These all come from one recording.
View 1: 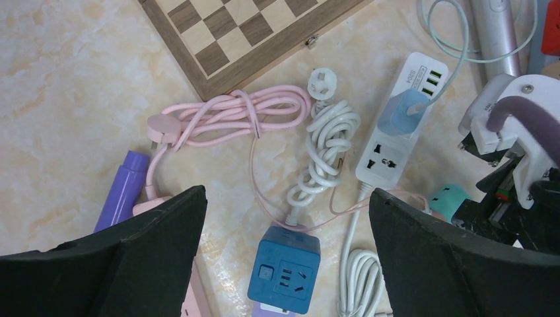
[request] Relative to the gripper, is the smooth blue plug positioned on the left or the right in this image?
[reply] right
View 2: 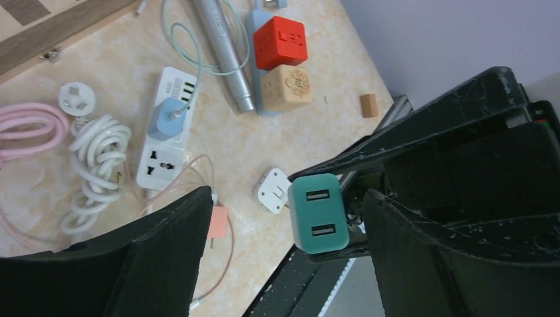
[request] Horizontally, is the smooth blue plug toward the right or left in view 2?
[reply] left
